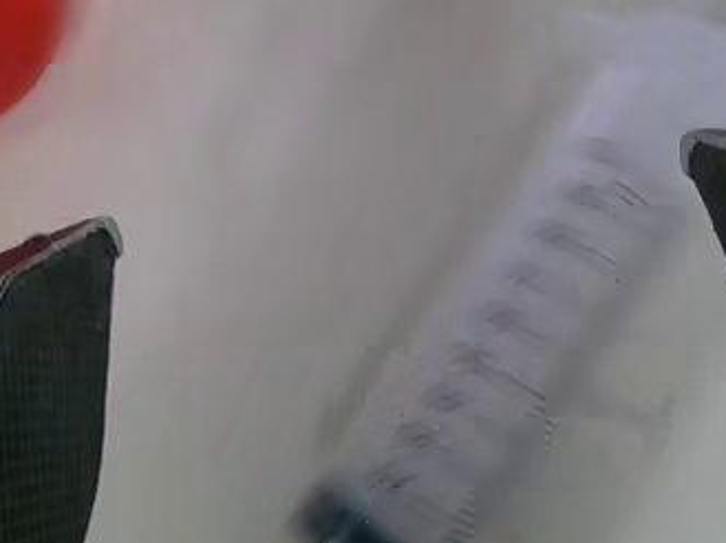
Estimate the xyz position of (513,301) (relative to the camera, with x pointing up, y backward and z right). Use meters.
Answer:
(-0.006, -0.183, 0.031)

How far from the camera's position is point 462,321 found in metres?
0.184

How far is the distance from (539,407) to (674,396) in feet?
0.087

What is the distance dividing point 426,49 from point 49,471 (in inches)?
5.67

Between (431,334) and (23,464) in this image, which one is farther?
(431,334)

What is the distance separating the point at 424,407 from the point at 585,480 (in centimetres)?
3.4

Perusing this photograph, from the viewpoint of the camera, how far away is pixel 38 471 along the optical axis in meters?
0.074

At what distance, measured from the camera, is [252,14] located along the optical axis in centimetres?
20.2

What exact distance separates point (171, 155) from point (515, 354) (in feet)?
0.291

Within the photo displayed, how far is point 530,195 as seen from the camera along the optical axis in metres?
0.186

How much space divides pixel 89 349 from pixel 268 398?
9.5cm

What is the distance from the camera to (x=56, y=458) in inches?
3.05

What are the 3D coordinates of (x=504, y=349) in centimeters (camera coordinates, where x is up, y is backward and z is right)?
(-1.6, -18.2, 2.9)

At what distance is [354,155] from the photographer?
0.194m

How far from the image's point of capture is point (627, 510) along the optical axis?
0.178 m

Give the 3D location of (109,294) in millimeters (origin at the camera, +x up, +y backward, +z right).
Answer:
(-3, -102, -30)

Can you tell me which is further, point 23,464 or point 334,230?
point 334,230

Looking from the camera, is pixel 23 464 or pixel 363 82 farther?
pixel 363 82

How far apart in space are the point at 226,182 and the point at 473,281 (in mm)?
60

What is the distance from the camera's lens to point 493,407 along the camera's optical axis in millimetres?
181

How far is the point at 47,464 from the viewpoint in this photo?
7.6 centimetres
